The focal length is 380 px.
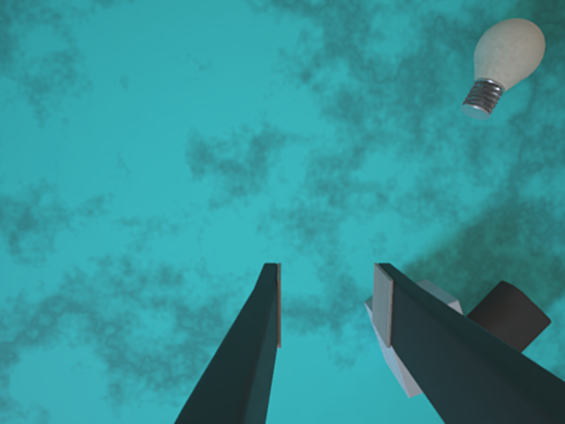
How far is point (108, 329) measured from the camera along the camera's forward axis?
235 millimetres

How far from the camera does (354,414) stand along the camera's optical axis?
9.68 inches

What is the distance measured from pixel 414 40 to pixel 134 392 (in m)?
0.277

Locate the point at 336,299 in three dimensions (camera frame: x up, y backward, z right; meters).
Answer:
(-0.055, -0.238, 0.034)

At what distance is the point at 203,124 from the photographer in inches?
8.89

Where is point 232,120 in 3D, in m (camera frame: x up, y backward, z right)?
(0.055, -0.226, -0.030)

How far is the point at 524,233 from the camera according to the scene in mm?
239

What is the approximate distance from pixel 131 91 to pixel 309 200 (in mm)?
124

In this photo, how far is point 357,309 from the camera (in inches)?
9.42

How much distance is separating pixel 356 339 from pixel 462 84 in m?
0.171

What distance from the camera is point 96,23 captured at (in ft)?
0.716

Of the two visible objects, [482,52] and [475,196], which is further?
[475,196]

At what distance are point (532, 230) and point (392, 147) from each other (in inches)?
4.11

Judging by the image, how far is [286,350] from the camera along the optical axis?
0.788ft

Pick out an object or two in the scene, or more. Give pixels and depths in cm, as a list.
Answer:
- plug (510,316): 22.3 cm
- bulb (502,64): 20.0 cm

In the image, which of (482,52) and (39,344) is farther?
(39,344)

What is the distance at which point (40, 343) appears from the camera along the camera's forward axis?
23.4 centimetres
